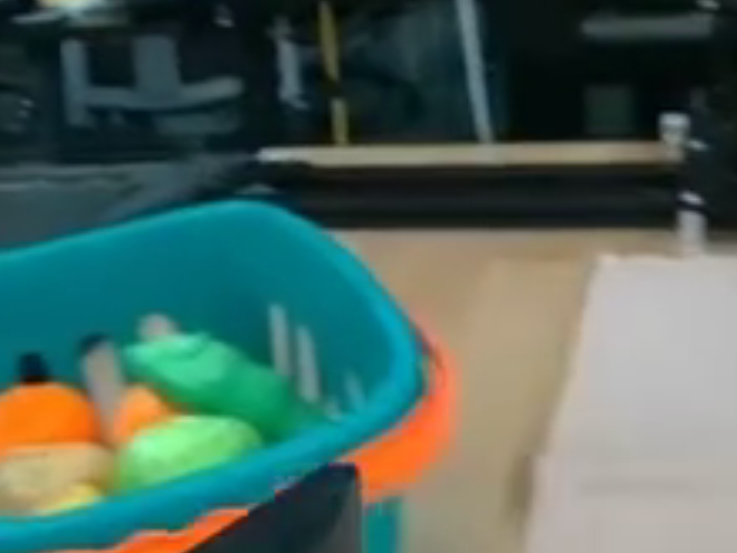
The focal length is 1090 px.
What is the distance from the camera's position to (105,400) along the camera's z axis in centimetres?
48.7

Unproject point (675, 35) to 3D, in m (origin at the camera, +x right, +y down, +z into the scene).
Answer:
(0.260, -0.202, 0.897)

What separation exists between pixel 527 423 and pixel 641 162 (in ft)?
1.001

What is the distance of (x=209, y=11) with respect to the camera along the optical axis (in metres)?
1.123

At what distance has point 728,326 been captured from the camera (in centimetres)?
51.8

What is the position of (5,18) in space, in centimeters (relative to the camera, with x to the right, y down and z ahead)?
(-62.4, -44.8, 200.6)

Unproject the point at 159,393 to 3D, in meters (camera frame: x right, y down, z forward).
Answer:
(-0.073, 0.043, 0.399)

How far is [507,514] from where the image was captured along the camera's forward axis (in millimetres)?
403

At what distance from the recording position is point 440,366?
0.328 meters

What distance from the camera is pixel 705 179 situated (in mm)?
640

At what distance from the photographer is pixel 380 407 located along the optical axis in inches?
12.12

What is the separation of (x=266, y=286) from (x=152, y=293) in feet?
0.191

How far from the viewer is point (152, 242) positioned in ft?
1.575

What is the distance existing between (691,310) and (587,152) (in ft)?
0.841

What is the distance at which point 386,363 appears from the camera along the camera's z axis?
33.8cm
